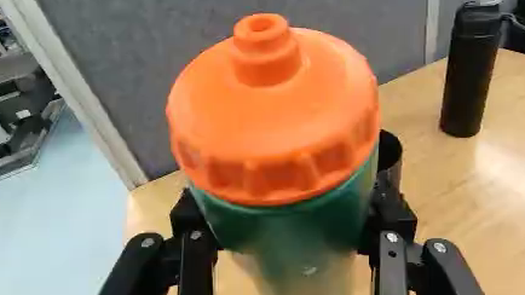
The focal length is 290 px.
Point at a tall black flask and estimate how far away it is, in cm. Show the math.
Location: (477, 33)
Opposite edges: (440, 115), (504, 13)
Size in the image = sqrt((504 - 440)^2 + (115 - 13)^2) = 120 px
Real size ≈ 20.9 cm
Depth = focal length * real size / size in the image = 290 * 20.9 / 120 = 50.5 cm
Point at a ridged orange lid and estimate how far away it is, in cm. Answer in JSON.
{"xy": [272, 111], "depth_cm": 7.7}
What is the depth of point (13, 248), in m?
1.483
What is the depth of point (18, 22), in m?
0.426
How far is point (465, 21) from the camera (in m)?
0.471
